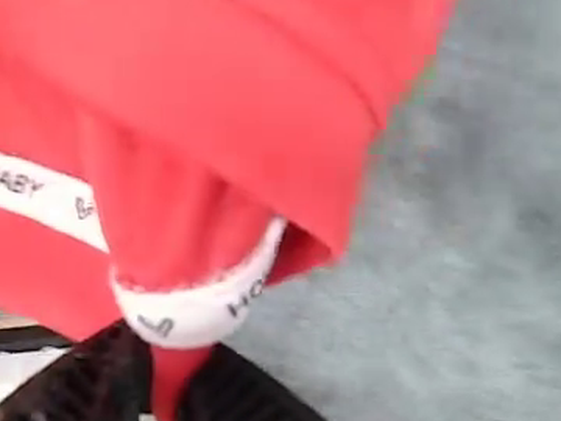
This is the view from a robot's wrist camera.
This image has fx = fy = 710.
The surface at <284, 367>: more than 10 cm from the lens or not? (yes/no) Yes
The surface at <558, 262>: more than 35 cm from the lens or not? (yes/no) No
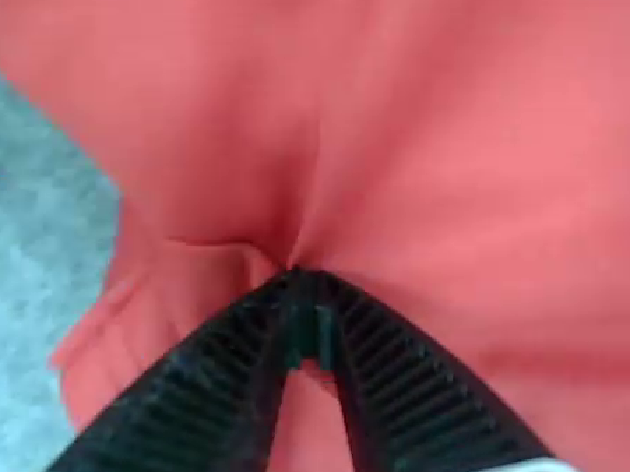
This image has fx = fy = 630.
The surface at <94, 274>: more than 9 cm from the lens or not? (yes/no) Yes
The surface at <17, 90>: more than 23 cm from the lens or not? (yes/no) No
